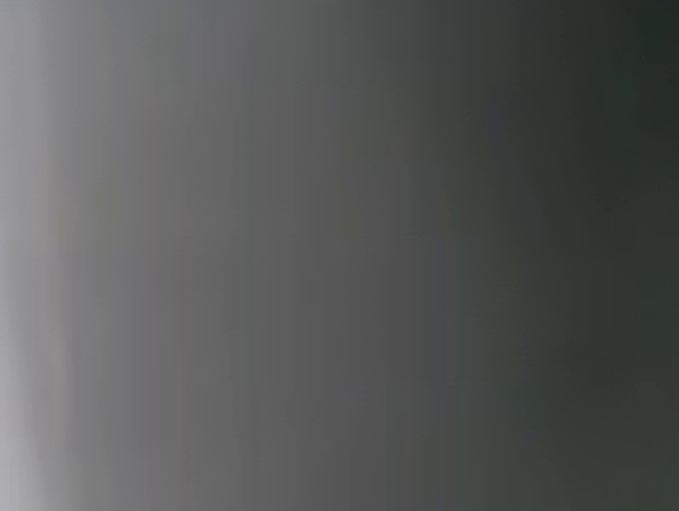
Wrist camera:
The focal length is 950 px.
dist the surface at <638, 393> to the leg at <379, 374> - 1.3 centimeters
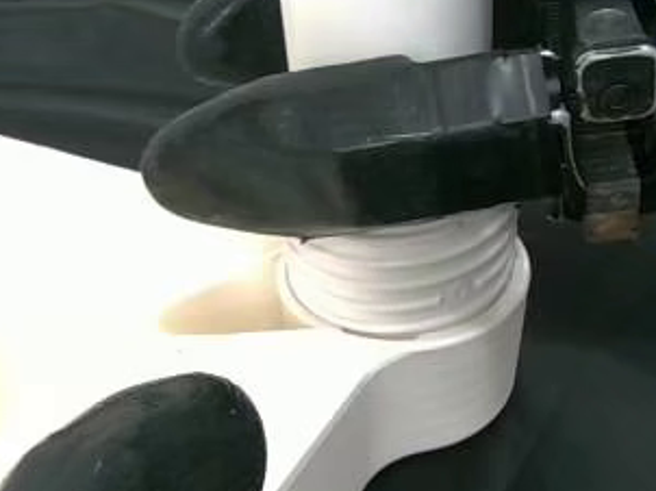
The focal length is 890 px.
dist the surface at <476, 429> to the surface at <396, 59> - 10.7 centimeters
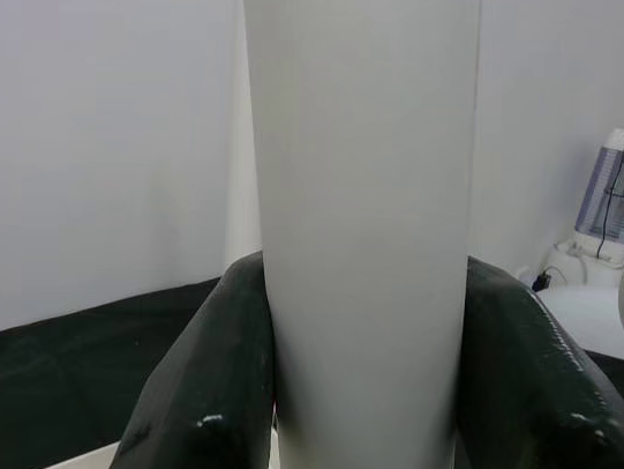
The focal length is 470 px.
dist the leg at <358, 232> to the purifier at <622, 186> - 122.6 centimeters
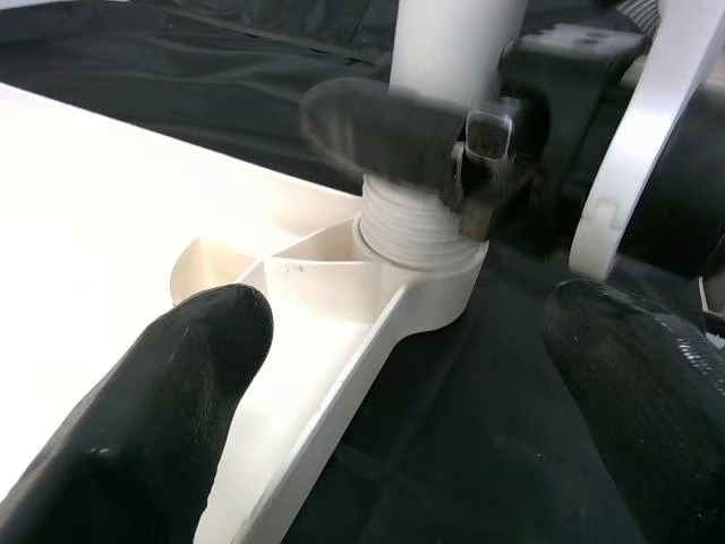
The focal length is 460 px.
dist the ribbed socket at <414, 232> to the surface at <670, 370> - 12.9 centimeters
